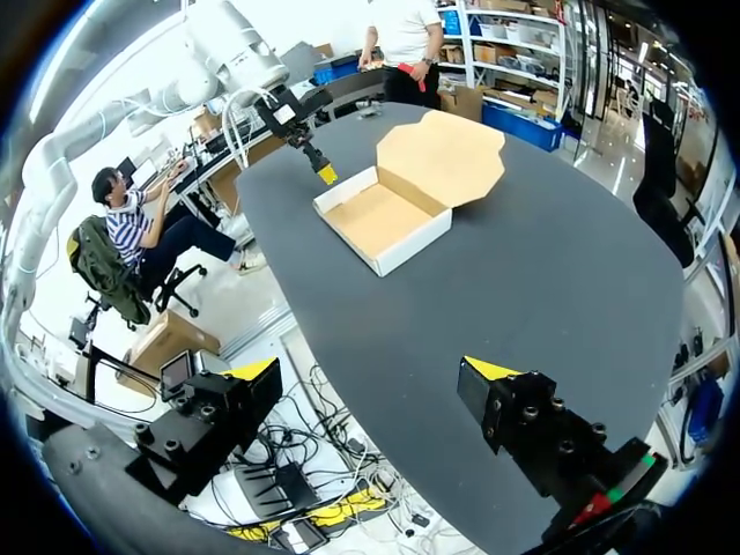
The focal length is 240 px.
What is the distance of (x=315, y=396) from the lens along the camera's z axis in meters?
0.948

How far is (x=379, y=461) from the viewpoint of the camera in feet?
2.469

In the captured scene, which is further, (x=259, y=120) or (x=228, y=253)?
(x=228, y=253)

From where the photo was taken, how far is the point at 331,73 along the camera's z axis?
5.340ft

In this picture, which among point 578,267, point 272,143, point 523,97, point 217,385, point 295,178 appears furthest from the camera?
point 523,97

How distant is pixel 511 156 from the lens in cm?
45.5

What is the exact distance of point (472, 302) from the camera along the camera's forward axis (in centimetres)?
29.0

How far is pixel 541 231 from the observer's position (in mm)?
325

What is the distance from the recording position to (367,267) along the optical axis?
0.354 metres

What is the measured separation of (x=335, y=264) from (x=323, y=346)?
130 millimetres

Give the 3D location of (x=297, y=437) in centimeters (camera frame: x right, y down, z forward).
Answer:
(-30.1, 63.6, 78.8)

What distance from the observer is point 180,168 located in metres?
1.082

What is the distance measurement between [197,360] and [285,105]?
1040 mm

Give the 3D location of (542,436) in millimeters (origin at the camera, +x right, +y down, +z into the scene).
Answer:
(49, 45, 45)

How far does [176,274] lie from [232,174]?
1089 mm

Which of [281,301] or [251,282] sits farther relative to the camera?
[251,282]

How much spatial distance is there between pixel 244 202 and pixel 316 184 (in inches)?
8.48

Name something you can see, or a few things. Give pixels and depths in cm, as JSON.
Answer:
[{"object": "box", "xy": [382, 214], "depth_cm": 41.2}]
